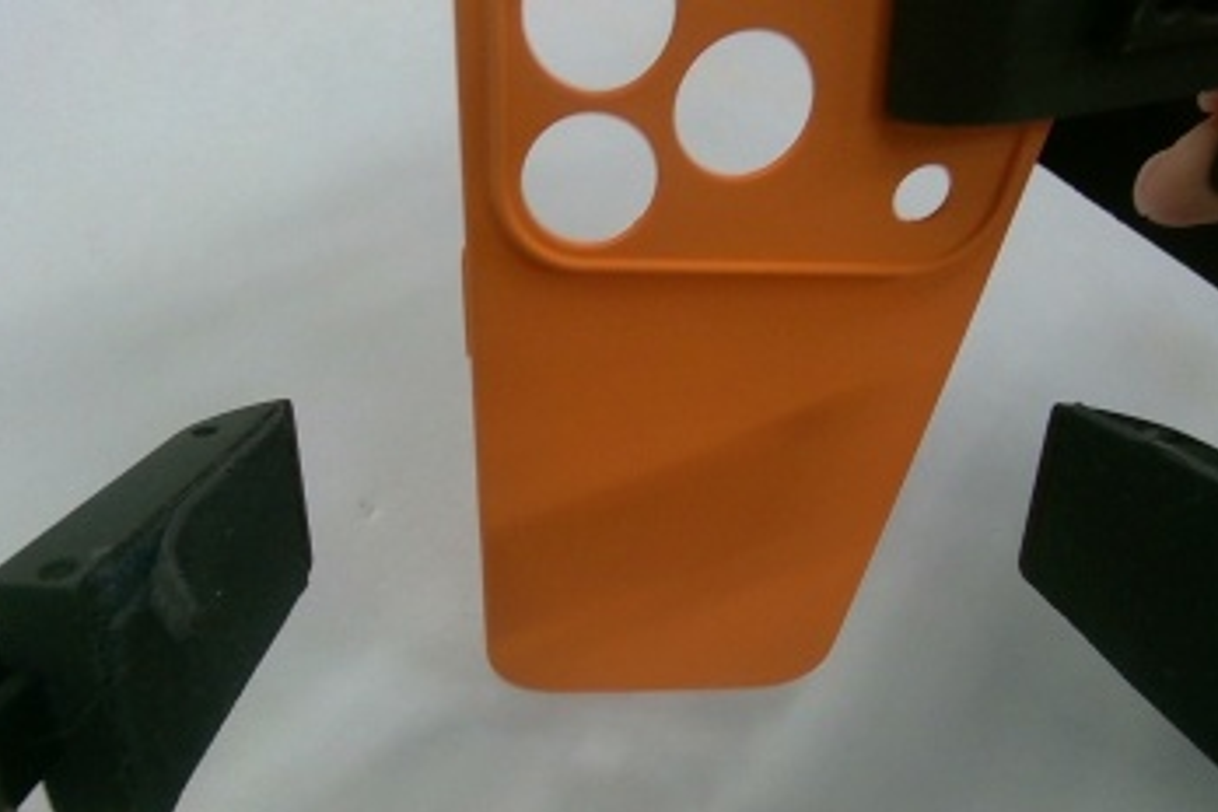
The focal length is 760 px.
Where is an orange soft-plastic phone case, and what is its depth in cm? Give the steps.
Pixel: (715, 351)
Edge pixels: (470, 344), (957, 344)
Apparent size = 957 − 470 = 487 px
Physical size ≈ 7.3 cm
Depth = focal length × physical size ÷ apparent size = 760 × 7.3 ÷ 487 = 11.4 cm
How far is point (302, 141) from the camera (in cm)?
27.2
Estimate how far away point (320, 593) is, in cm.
19.0
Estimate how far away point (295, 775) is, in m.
0.167
